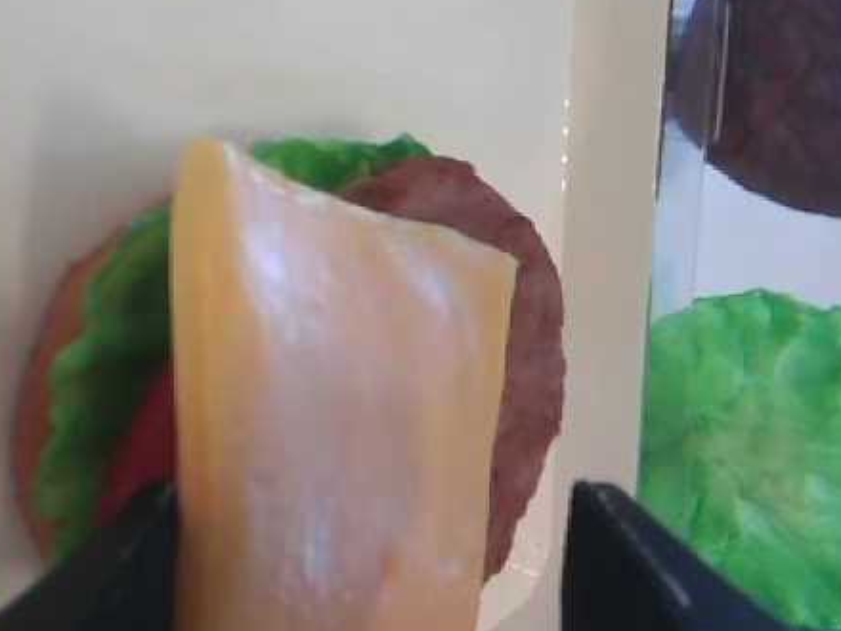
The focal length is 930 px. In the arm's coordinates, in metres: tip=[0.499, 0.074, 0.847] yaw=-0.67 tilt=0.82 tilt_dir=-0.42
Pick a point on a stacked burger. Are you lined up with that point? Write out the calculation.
Stacked burger: pixel (526, 354)
Where the gripper would land if lowered straight down: (363, 510)
Offset right in the picture ≈ 0.070 m
Offset up in the picture ≈ 0.004 m
Picture right, in the arm's axes = (cos(yaw), sin(yaw)) = (cos(-0.67), sin(-0.67)) = (0.784, -0.621)
Picture up, in the arm's axes = (-sin(yaw), cos(yaw)) = (0.621, 0.784)
Move = offset right * picture right + offset up * picture up = 0.070 * (0.784, -0.621) + 0.004 * (0.621, 0.784) = (0.057, -0.040) m
Goal = tip + move = (0.499, 0.074) + (0.057, -0.040) = (0.556, 0.034) m
Length of the move = sqrt(0.057^2 + (-0.040)^2) = 0.070 m
Lined up (within 0.02 m)? 0.070 >= 0.02, so no
